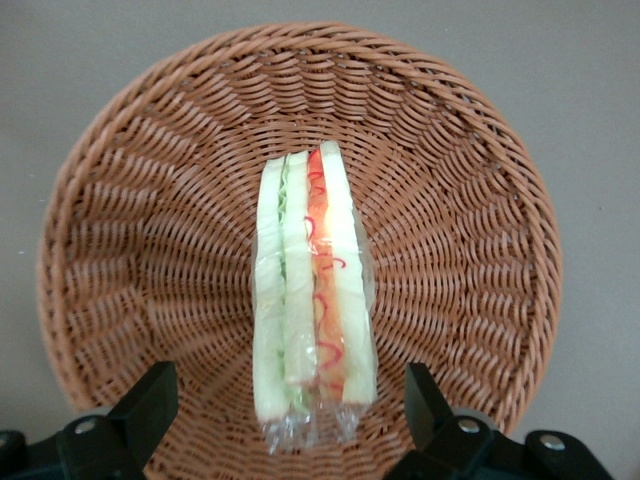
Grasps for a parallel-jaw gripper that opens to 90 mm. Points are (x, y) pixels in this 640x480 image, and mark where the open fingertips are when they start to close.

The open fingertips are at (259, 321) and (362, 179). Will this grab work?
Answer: No

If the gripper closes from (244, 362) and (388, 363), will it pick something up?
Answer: Yes

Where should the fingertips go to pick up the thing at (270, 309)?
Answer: [[229, 282], [395, 262]]

